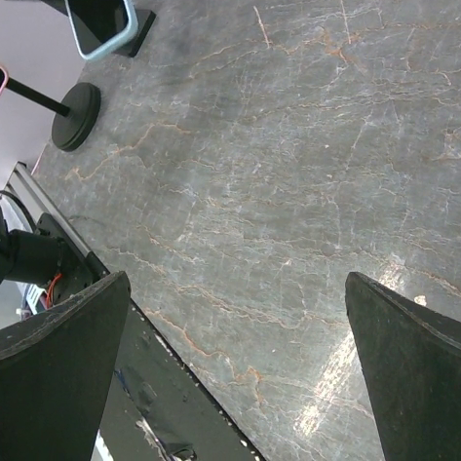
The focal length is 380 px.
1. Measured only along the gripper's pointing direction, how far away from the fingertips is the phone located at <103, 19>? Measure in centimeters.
32.9
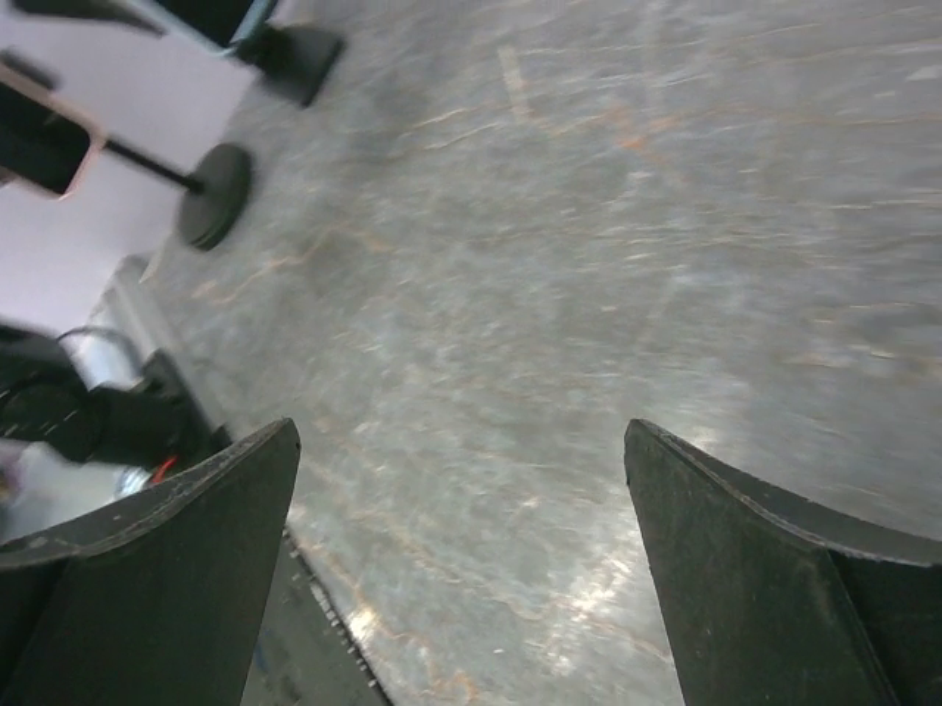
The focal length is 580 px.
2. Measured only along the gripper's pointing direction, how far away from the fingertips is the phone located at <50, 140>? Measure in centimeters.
31.5
